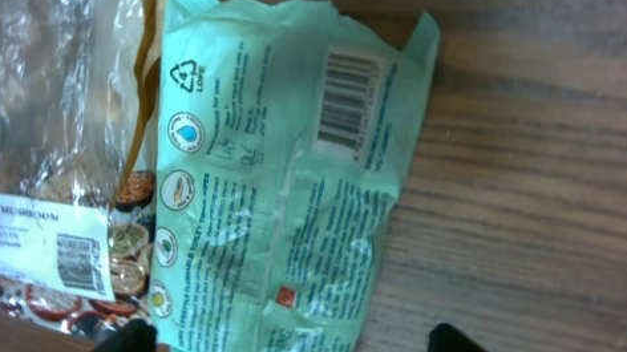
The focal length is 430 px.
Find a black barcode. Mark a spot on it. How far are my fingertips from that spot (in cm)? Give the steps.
Where the fingertips would meet: pixel (302, 344), depth ~ 9.5 cm
Black barcode: pixel (77, 250), depth ~ 14.6 cm
Forward = object depth - fingertip depth = 14.6 - 9.5 = 5.1 cm
Right of the fingertips ~ -7.6 cm
Down from the fingertips ~ -1.3 cm
Straight-line distance = sqrt(forward**2 + right**2 + down**2) = sqrt(5.1**2 + (-7.6)**2 + (-1.3)**2) = 9.2 cm
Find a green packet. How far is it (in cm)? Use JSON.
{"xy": [294, 101], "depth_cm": 11.7}
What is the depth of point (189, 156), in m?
0.13
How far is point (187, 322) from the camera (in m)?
0.14
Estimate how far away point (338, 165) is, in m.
0.12
